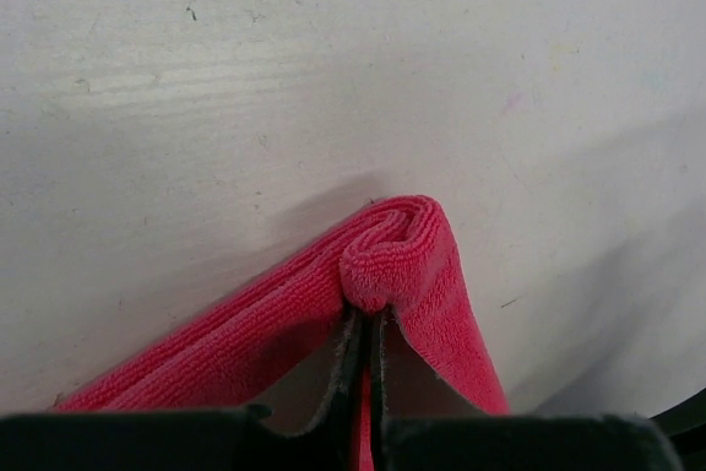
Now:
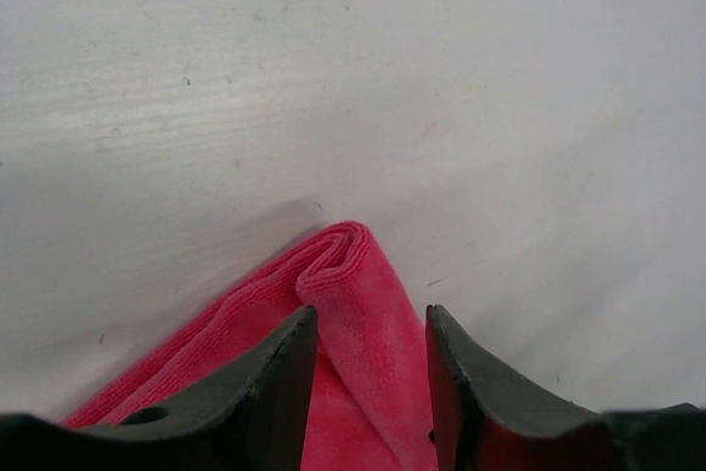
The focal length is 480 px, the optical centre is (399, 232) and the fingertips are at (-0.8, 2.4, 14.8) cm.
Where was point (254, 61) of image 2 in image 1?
out of view
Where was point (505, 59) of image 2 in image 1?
[602, 16]
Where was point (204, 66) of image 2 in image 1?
out of view
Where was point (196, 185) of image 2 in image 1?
[204, 171]
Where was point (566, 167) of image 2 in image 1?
[662, 158]
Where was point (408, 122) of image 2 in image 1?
[487, 91]
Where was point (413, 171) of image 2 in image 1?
[490, 157]
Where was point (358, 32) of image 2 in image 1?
out of view
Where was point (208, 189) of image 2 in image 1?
[222, 176]
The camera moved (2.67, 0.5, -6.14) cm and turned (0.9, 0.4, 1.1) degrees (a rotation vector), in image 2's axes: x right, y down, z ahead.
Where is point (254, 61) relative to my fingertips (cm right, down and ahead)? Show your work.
Match in image 1: out of view, so can't triangulate
Depth ≈ 20.0 cm
Right of the camera = (x - centre x) * depth / focal length = (254 - 399) * 20.0 / 480 = -6.0 cm
Down from the camera = (y - centre y) * depth / focal length = (61 - 232) * 20.0 / 480 = -7.1 cm
From the fingertips = (right, down, depth) - fingertips = (-6.0, -7.1, 20.0) - (-0.8, 2.4, 14.8) = (-5.2, -9.5, 5.2) cm
Between the fingers? no
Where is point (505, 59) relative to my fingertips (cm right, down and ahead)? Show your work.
Match in image 1: (602, 16)
Lens distortion: small
Without the rotation = (602, 16) rotated by (-0.9, -0.4, -1.1) degrees = (593, 22)
Parallax in x = 593 - 505 = 88 px
Pixels from centre = 593 - 399 = 194 px
Depth = (focal length * move right - pixels from centre * move ahead) / parallax = (480 * 2.67 - 194 * (-6.14)) / 88 = (1281.6 - (-1191.16)) / 88 = 2472.76 / 88 = 28.1 cm
Right of the camera = (x - centre x) * depth / focal length = (505 - 399) * 28.1 / 480 = 6.2 cm
Down from the camera = (y - centre y) * depth / focal length = (59 - 232) * 28.1 / 480 = -10.1 cm
From the fingertips = (right, down, depth) - fingertips = (6.2, -10.1, 28.1) - (-0.8, 2.4, 14.8) = (7.0, -12.5, 13.3) cm
Between the fingers? no
